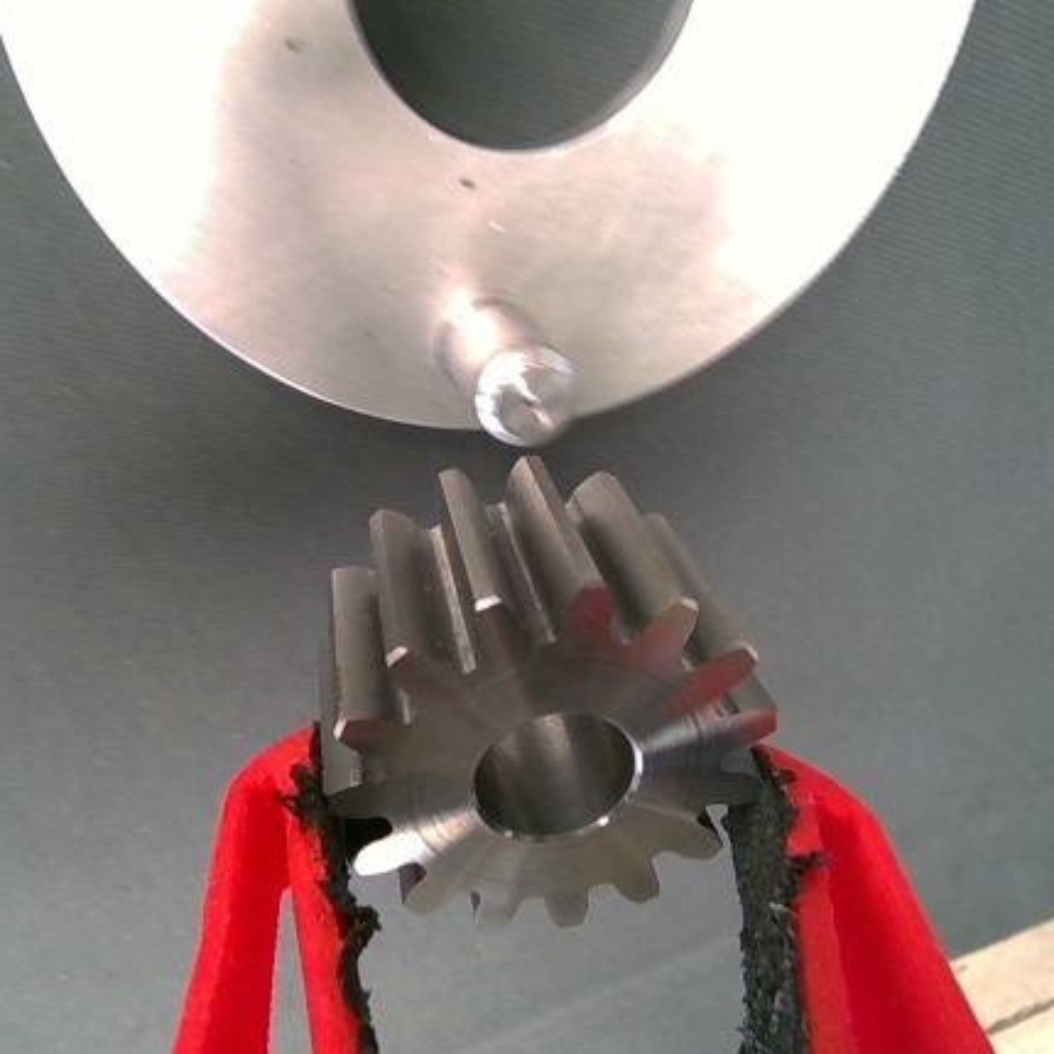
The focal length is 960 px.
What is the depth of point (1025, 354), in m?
0.183
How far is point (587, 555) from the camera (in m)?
0.081
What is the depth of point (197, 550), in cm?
16.5
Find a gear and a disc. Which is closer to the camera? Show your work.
Gear: at (542, 697), depth ~ 8.2 cm
Disc: at (212, 101), depth ~ 12.3 cm
Depths: 8.2 < 12.3
Closer: gear
